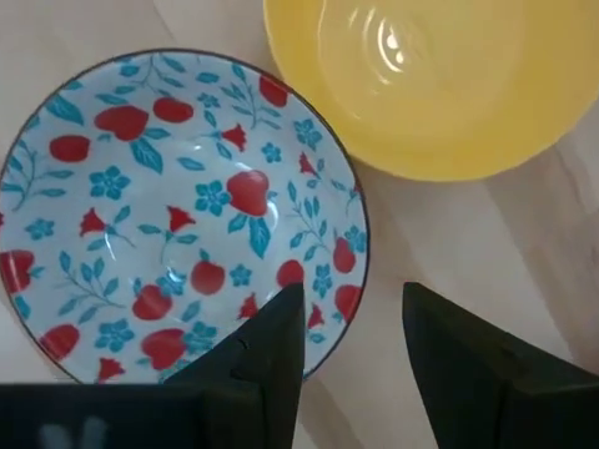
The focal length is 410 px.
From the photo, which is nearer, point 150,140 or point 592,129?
point 150,140

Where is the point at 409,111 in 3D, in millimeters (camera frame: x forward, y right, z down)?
(169, 47, -48)

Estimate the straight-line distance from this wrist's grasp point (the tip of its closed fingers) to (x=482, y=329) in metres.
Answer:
0.039

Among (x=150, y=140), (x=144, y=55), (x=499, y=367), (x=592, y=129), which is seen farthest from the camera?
(x=592, y=129)

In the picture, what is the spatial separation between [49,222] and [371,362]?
147 mm

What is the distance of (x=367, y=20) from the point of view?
0.551 feet

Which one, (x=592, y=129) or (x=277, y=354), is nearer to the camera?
(x=277, y=354)

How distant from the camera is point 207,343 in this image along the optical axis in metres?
0.164

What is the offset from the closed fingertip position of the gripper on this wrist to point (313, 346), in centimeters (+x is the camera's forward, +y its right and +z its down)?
(3.1, -1.0, 2.2)

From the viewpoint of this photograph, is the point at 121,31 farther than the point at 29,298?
Yes

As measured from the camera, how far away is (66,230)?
14.8cm

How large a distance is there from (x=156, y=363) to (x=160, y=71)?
10.3 centimetres

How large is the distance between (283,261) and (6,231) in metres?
0.096

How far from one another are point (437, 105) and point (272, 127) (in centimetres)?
7.5

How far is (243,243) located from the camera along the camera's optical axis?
0.571ft

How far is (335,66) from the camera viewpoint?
169mm

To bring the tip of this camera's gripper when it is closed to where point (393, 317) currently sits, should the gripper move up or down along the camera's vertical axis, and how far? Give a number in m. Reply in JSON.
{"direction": "down", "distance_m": 0.025}

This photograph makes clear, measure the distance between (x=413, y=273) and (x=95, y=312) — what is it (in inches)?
5.26

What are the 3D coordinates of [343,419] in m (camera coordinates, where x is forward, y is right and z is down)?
(0.197, 0.022, 0.096)

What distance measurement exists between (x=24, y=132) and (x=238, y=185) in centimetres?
7.2

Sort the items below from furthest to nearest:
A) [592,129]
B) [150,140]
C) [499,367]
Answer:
[592,129], [150,140], [499,367]

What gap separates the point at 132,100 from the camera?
0.442ft

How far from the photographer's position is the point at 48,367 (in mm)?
197

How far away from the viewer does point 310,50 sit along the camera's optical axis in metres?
0.162

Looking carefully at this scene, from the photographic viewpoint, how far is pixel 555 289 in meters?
0.185

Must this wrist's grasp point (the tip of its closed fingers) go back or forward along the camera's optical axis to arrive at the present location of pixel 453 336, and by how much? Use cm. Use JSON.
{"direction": "back", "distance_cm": 3.5}

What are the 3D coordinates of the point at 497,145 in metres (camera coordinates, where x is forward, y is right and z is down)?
(0.143, 0.071, -0.029)
